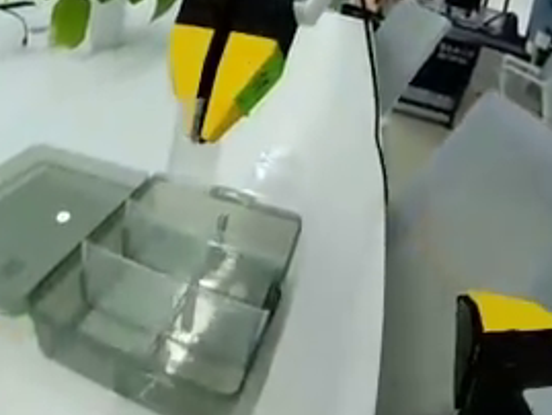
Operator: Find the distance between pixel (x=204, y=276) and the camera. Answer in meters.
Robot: 0.301
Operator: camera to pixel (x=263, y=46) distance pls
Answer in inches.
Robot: 6.3
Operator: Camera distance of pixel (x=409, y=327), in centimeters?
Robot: 30.1
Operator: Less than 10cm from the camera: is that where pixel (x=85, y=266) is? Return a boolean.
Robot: false
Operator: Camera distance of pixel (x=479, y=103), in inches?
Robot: 15.0
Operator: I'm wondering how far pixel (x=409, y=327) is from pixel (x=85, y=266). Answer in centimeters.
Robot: 22.5
